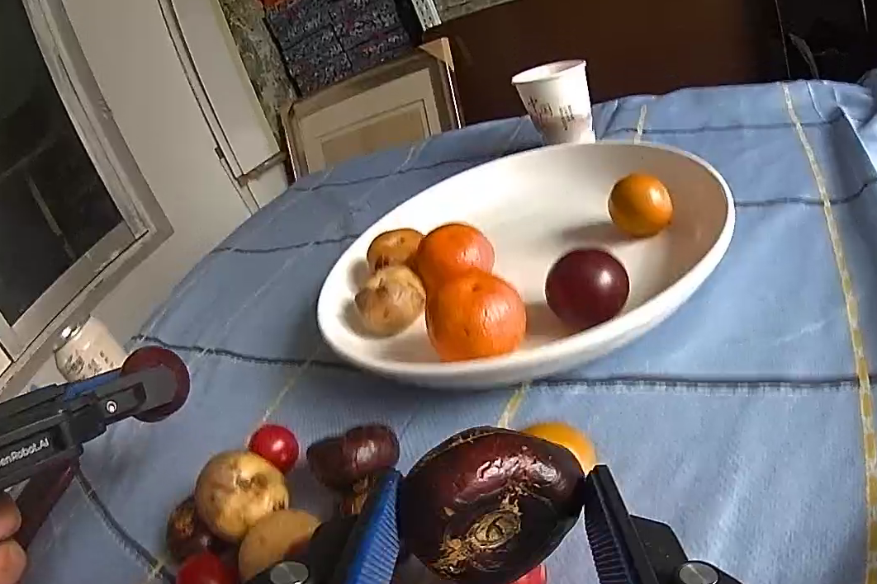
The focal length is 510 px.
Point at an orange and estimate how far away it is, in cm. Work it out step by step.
Location: (476, 311)
Endpoints: (426, 320), (524, 308)
Size in the image = sqrt((524 - 426)^2 + (320 - 308)^2) = 99 px
Actual size: about 4.5 cm
Depth = focal length * actual size / size in the image = 510 * 4.5 / 99 = 23.2 cm
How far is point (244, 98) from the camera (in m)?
1.394
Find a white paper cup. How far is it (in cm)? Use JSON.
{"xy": [555, 91], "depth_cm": 42.2}
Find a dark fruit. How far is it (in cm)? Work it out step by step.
Location: (586, 289)
Endpoints: (549, 305), (623, 268)
Size in the image = sqrt((623 - 549)^2 + (305 - 268)^2) = 83 px
Actual size: about 3.9 cm
Depth = focal length * actual size / size in the image = 510 * 3.9 / 83 = 24.0 cm
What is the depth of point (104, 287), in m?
1.104
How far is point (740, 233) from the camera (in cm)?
28.1
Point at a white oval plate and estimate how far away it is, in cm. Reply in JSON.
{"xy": [541, 203], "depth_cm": 37.5}
